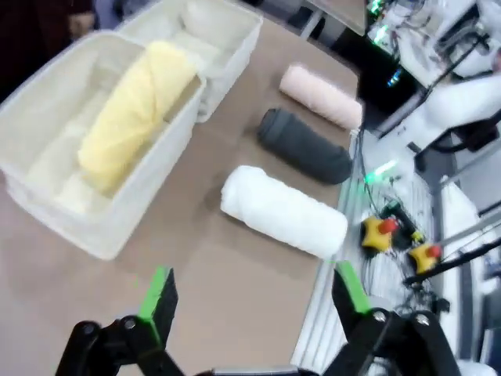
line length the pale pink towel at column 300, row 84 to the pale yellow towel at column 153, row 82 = 38 cm
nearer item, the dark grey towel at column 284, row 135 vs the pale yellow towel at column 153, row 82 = the pale yellow towel
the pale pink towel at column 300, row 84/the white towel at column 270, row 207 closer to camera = the white towel
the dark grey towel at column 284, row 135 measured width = 8 cm
